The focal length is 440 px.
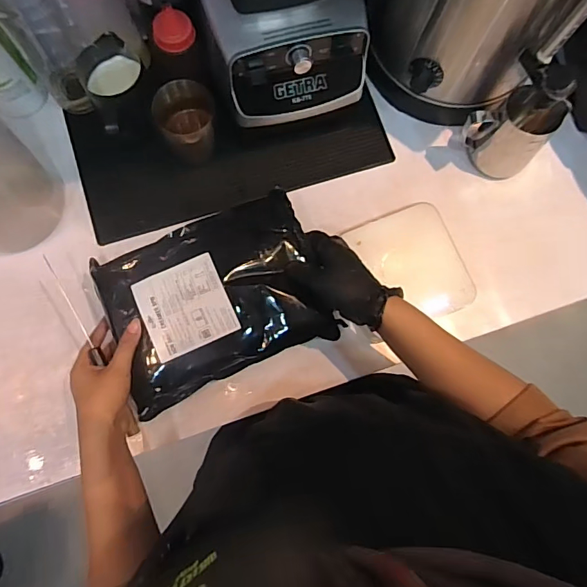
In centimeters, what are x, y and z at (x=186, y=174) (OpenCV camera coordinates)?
(-15.1, -17.0, 63.1)

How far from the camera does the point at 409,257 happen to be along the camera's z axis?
2.016 feet

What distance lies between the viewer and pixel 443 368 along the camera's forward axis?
463 millimetres

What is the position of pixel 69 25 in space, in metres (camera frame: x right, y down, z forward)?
(-0.301, -0.361, 0.598)

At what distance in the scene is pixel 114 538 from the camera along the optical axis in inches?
17.36

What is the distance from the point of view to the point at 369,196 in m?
0.656

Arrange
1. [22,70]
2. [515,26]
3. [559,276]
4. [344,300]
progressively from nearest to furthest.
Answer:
[344,300] → [515,26] → [22,70] → [559,276]

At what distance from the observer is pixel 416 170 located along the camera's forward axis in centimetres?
66.5

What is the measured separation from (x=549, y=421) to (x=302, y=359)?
11.86 inches

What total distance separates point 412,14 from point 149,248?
0.451m

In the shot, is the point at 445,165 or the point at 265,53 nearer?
the point at 265,53

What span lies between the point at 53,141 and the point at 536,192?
724 millimetres

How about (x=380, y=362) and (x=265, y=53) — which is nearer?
(x=265, y=53)

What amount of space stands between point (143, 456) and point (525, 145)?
0.641 meters

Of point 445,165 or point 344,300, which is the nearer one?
point 344,300

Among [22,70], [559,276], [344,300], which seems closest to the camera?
[344,300]

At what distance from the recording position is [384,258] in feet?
2.000

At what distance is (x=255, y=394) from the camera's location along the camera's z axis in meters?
0.611

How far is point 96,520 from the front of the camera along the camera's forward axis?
442 mm

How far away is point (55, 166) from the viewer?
0.652m

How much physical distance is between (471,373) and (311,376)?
0.743ft

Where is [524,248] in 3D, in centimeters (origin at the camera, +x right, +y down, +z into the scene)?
(34.4, -6.7, 66.0)

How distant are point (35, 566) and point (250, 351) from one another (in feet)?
4.576
